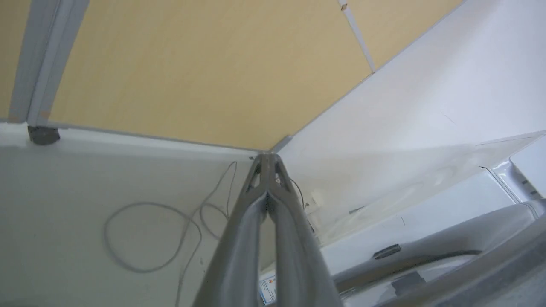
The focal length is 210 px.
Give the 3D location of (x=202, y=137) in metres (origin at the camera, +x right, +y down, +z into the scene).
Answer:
(-0.265, -0.043, 0.801)

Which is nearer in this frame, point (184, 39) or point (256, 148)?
point (184, 39)

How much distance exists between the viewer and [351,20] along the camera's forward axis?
1.936 feet

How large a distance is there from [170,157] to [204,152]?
0.155 m

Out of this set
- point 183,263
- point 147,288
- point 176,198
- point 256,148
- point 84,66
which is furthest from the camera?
point 256,148

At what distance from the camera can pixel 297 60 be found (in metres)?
0.654

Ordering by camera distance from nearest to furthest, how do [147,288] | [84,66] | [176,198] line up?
[84,66], [147,288], [176,198]

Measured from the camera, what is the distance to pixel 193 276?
1.934 feet

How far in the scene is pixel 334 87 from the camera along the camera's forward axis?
85.1 centimetres

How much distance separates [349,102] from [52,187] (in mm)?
1033

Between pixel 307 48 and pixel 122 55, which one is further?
pixel 307 48

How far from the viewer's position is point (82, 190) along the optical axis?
518 millimetres

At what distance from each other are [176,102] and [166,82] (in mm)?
81

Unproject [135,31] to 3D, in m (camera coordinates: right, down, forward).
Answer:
(-0.273, -0.235, 0.407)

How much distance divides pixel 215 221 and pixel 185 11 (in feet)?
2.086

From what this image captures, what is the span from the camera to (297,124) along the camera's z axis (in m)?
0.989

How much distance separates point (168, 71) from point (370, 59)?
27.37 inches

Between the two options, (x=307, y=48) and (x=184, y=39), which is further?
(x=307, y=48)

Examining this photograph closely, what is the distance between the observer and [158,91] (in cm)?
55.2

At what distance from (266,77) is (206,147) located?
40.4 centimetres

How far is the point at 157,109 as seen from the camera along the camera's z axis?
60.5 centimetres

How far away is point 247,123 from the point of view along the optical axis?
0.840 metres

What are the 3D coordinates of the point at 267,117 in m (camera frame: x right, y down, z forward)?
(-0.018, -0.124, 0.853)
